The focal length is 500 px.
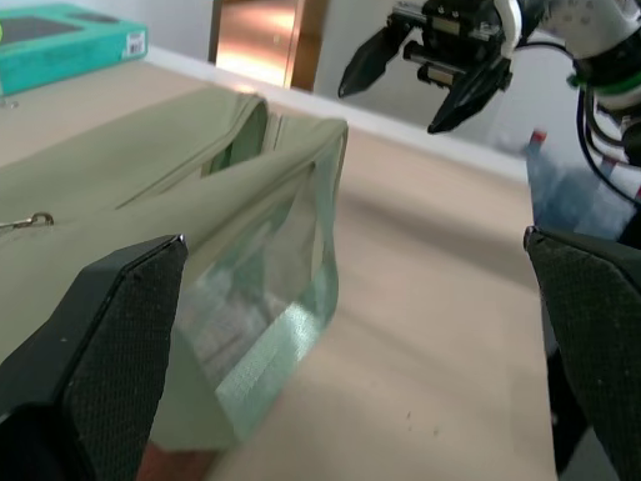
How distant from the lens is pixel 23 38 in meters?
0.590

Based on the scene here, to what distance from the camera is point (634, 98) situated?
344 mm

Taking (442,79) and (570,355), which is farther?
(442,79)

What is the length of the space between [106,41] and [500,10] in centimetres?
59.1

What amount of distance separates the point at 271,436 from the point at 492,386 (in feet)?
0.512

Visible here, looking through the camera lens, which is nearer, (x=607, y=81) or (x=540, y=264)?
(x=540, y=264)

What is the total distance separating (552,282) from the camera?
0.310 feet

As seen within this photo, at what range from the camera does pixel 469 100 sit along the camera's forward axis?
0.310 m

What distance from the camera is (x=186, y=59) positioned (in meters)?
0.818

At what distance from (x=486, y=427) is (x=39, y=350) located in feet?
0.947

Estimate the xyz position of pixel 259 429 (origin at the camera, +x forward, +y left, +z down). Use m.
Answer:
(0.261, 0.032, 0.100)

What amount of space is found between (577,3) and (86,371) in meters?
0.363

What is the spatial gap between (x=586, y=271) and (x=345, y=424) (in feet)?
0.719

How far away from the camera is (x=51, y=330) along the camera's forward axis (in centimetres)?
6.4

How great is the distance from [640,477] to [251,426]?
0.701 feet

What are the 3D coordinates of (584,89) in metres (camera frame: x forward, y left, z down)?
(0.363, -0.200, -0.115)

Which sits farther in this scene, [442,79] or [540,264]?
[442,79]

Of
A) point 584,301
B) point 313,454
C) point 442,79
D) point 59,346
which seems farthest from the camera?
point 442,79

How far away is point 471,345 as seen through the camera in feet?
1.171

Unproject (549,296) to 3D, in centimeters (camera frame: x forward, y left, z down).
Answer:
(9.6, -4.5, 1.1)

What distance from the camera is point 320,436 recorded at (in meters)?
0.266

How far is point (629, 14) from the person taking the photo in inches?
12.12

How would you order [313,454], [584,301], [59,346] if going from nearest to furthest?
1. [59,346]
2. [584,301]
3. [313,454]
